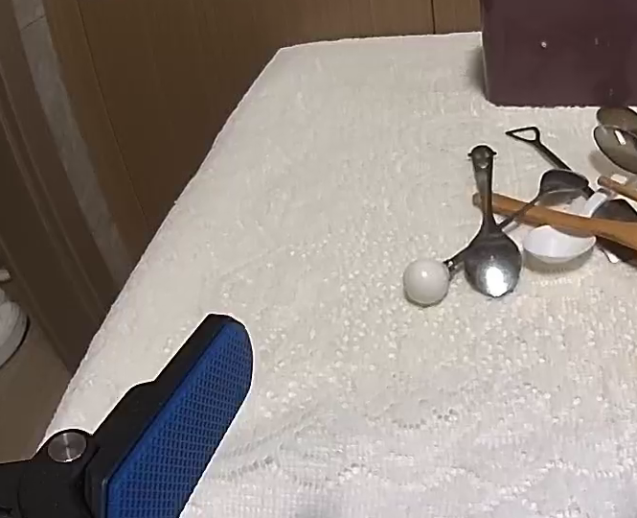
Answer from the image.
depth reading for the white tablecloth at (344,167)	38.9 cm
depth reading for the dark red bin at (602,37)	35.4 cm
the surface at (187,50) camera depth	65.5 cm
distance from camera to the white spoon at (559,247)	27.8 cm
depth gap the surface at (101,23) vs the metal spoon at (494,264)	38.2 cm
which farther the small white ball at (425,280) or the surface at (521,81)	the surface at (521,81)
